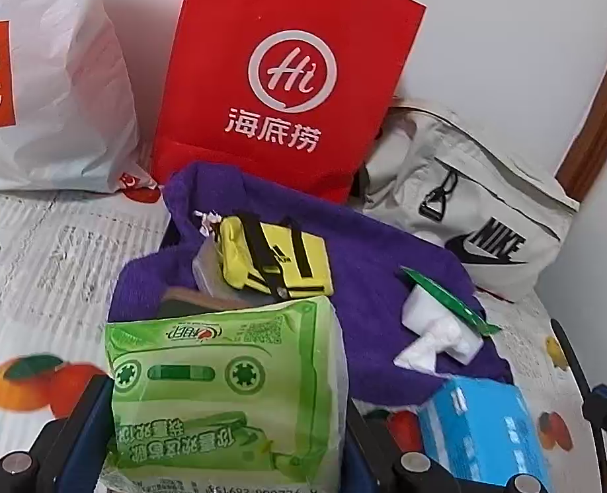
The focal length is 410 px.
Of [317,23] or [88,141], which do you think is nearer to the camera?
[88,141]

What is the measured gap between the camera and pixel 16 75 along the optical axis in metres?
0.22

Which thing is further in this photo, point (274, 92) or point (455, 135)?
point (455, 135)

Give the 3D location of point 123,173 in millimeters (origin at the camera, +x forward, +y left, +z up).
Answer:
(375, 177, 76)

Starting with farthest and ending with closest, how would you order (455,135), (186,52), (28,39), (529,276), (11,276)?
(529,276), (455,135), (186,52), (11,276), (28,39)

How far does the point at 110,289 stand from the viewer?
279 mm

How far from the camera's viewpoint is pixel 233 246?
0.31 m

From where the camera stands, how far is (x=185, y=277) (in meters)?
0.27

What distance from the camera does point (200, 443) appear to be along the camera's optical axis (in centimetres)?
8.4

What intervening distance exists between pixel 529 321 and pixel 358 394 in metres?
0.39

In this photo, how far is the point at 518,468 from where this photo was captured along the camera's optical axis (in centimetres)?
23.0

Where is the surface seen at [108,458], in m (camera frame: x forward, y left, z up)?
(0.086, 0.049, -0.055)

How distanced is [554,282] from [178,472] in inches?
32.88

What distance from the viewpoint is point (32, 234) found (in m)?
0.28

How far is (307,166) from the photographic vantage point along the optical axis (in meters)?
0.43

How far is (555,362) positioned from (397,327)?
31.0cm

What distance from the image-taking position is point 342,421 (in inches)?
3.55

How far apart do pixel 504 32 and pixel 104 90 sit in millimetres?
554

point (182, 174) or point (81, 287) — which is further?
point (182, 174)

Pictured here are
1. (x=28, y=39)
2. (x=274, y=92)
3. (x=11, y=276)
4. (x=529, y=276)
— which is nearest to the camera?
(x=28, y=39)

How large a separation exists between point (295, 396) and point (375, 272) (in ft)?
1.16

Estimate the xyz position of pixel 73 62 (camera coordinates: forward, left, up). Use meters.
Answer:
(0.241, 0.159, 0.140)

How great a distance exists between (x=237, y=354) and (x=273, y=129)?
0.34 m
